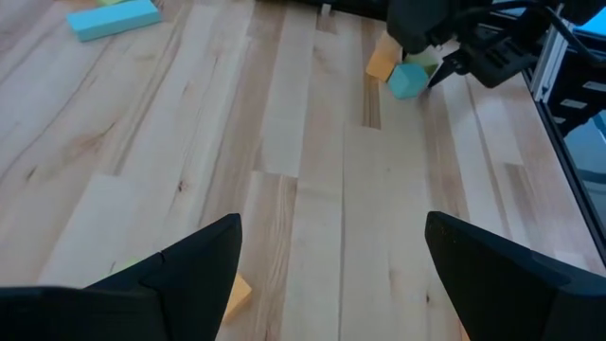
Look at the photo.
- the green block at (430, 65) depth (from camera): 15 inches
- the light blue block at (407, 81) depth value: 14 inches
